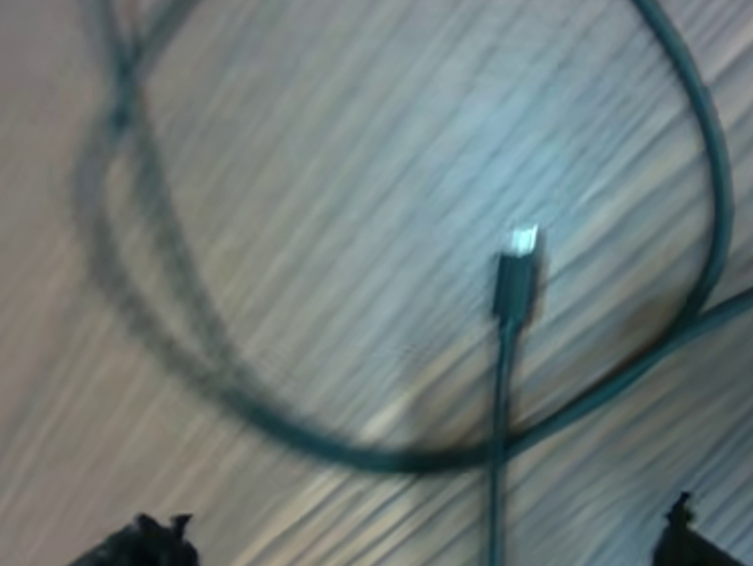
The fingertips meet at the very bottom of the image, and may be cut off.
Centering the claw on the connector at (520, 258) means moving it 2.6 cm right and 1.1 cm up.
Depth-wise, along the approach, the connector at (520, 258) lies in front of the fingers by 10.0 cm.
